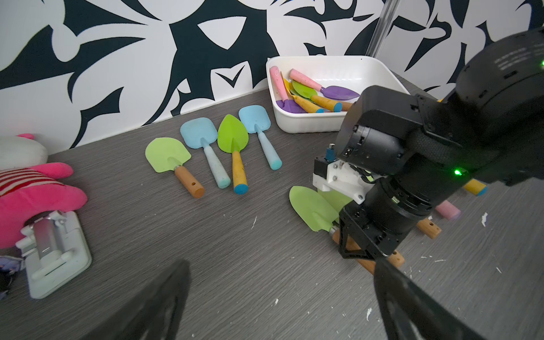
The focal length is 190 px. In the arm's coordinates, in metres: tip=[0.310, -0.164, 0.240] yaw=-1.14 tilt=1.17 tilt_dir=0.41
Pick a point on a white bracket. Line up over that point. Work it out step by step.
White bracket: at (339, 176)
Where the gripper would land: (269, 311)
Error right in the picture ≈ 0.097 m
Error up in the picture ≈ 0.144 m
Picture right, in the arm's axes = (cos(yaw), sin(yaw)) = (cos(-1.14), sin(-1.14)) = (0.418, -0.909)
Picture up, in the arm's axes = (-sin(yaw), cos(yaw)) = (0.909, 0.418)
Move = error right * picture right + error up * picture up = 0.097 * (0.418, -0.909) + 0.144 * (0.909, 0.418) = (0.171, -0.028) m
Target = tip + move = (0.310, -0.164) + (0.171, -0.028) = (0.481, -0.192) m
Length of the move = sqrt(0.171^2 + (-0.028)^2) = 0.173 m
Lined up before moving (within 0.02 m)? 0.173 >= 0.02, so no
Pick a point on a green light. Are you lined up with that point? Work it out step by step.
Green light: at (457, 172)
Where the gripper would land: (269, 311)
Error right in the picture ≈ 0.149 m
Error up in the picture ≈ 0.072 m
Picture right, in the arm's axes = (cos(yaw), sin(yaw)) = (cos(-1.14), sin(-1.14)) = (0.418, -0.909)
Picture up, in the arm's axes = (-sin(yaw), cos(yaw)) = (0.909, 0.418)
Move = error right * picture right + error up * picture up = 0.149 * (0.418, -0.909) + 0.072 * (0.909, 0.418) = (0.128, -0.105) m
Target = tip + move = (0.310, -0.164) + (0.128, -0.105) = (0.438, -0.269) m
Length of the move = sqrt(0.128^2 + (-0.105)^2) = 0.166 m
Lined up (within 0.02 m)? 0.166 >= 0.02, so no
